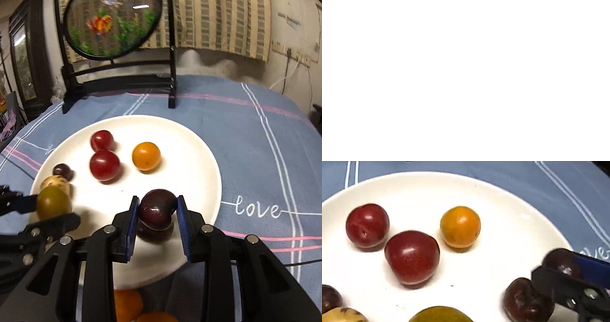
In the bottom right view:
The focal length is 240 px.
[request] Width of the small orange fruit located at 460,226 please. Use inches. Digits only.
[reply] 1.4
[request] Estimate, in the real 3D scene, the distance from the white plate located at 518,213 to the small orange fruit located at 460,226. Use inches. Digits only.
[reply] 3.1
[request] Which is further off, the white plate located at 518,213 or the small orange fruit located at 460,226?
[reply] white plate
